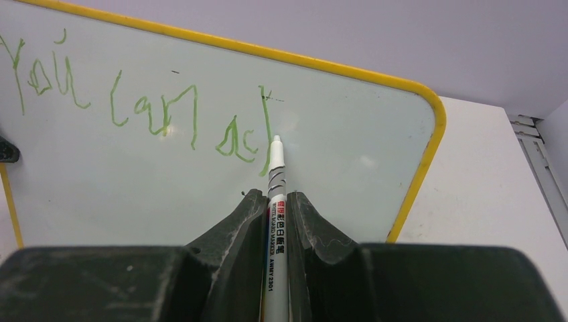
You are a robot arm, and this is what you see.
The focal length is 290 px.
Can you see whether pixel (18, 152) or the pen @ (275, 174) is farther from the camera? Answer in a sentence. Pixel (18, 152) is further away.
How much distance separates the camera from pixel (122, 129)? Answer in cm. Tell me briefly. 21.8 centimetres or so.
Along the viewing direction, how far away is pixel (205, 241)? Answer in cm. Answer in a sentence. It's roughly 8.1 centimetres from the lens.
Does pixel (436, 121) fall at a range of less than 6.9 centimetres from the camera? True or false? false
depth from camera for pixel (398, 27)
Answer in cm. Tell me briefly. 50.9 centimetres from the camera.
